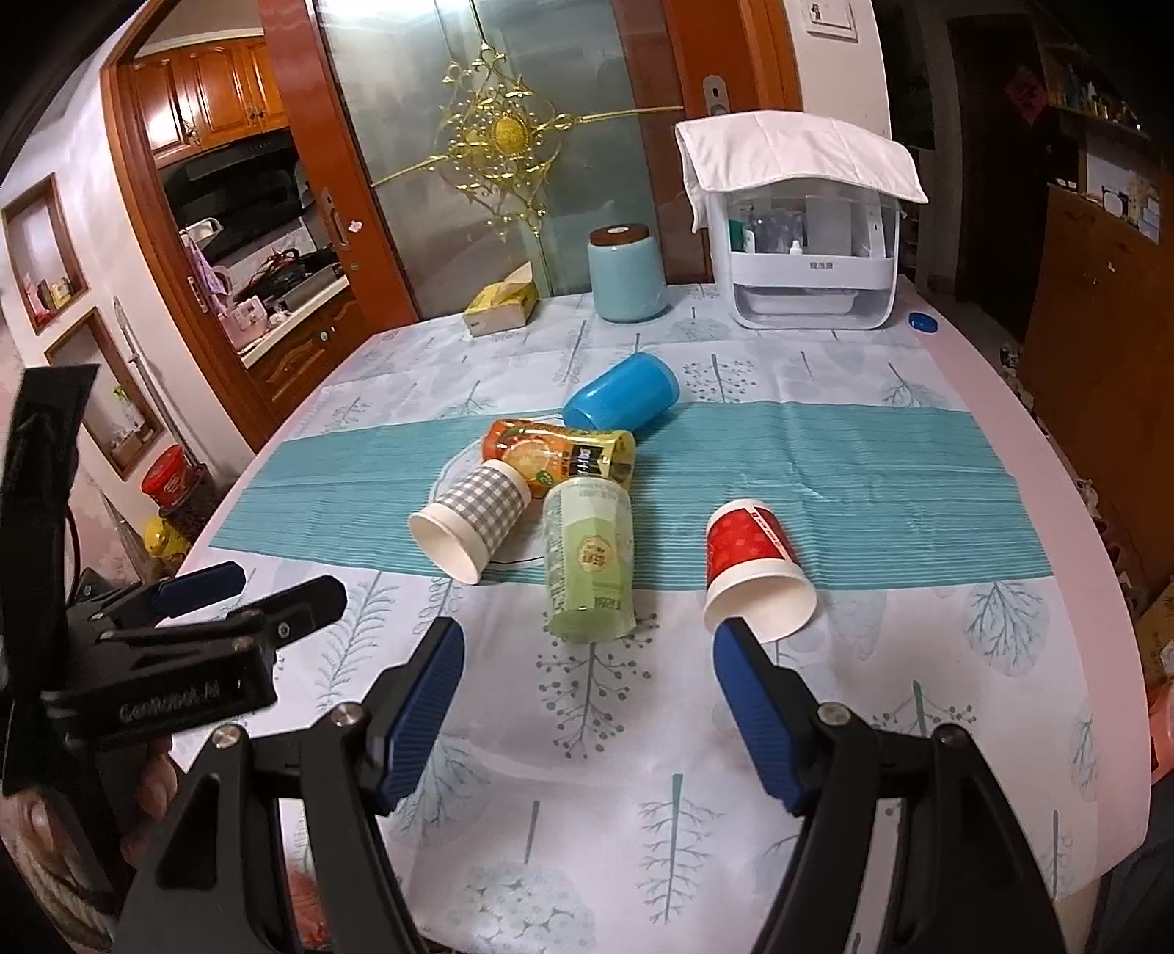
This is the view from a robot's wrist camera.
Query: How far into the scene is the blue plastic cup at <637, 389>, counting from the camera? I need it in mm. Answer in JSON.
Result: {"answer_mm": 411}
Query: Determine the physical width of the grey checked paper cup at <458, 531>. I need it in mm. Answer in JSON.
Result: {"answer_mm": 58}
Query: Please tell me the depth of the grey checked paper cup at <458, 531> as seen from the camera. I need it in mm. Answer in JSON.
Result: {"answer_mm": 315}
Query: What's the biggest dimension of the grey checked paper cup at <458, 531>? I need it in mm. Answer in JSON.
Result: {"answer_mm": 104}
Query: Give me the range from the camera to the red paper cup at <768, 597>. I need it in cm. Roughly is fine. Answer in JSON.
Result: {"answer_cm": 27}
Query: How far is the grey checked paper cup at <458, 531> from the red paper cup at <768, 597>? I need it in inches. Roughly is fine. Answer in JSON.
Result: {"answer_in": 9}
